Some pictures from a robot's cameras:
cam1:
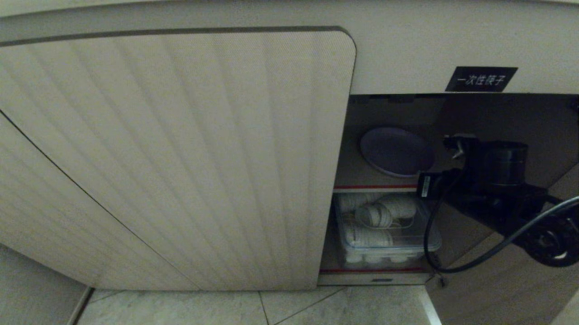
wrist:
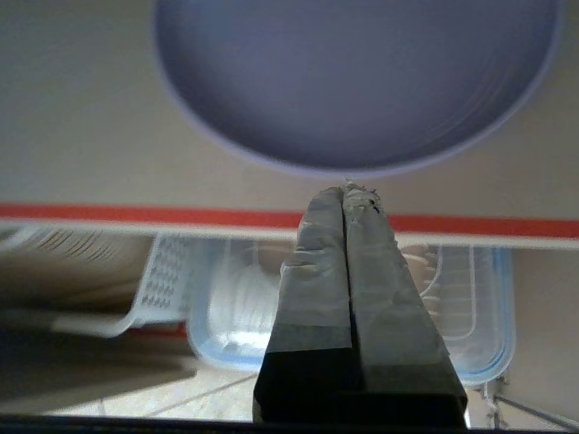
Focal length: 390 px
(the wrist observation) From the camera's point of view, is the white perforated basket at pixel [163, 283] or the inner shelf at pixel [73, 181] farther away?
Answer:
Of the pair the inner shelf at pixel [73, 181] and the white perforated basket at pixel [163, 283], the one farther out is the white perforated basket.
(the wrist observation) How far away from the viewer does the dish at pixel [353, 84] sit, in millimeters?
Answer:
The depth of the dish at pixel [353, 84] is 216 mm.
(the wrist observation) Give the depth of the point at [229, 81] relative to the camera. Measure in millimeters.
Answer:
The z-distance from the camera to the point at [229, 81] is 225 mm.
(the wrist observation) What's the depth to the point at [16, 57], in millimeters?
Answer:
The distance between the camera and the point at [16, 57] comes out to 262 mm.
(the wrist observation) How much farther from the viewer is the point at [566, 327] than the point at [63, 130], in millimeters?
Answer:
Seen from the camera, the point at [566, 327] lies further off than the point at [63, 130] by about 46 mm.
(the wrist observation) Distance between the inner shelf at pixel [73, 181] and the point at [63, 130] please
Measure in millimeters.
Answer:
The distance separating the inner shelf at pixel [73, 181] and the point at [63, 130] is roughly 37 mm.
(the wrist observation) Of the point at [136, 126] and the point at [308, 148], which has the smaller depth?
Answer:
Out of the point at [136, 126] and the point at [308, 148], closest to the camera is the point at [308, 148].
